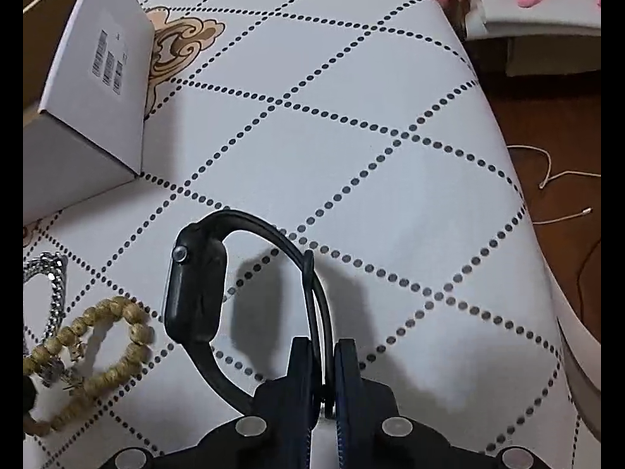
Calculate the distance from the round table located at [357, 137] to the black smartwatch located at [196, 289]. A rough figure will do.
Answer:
9 centimetres
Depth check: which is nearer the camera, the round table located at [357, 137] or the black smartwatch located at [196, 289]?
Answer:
the black smartwatch
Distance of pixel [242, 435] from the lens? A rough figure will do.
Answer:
7 centimetres
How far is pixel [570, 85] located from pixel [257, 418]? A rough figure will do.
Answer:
77 centimetres
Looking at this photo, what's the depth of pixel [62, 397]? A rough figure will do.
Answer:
17 centimetres
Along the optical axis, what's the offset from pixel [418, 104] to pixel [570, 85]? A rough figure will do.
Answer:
42 centimetres
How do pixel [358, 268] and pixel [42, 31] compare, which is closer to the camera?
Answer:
pixel [358, 268]
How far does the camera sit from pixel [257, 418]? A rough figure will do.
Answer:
8 centimetres
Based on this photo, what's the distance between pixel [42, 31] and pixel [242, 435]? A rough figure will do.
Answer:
27 centimetres
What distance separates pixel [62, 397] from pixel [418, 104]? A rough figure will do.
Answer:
23 centimetres
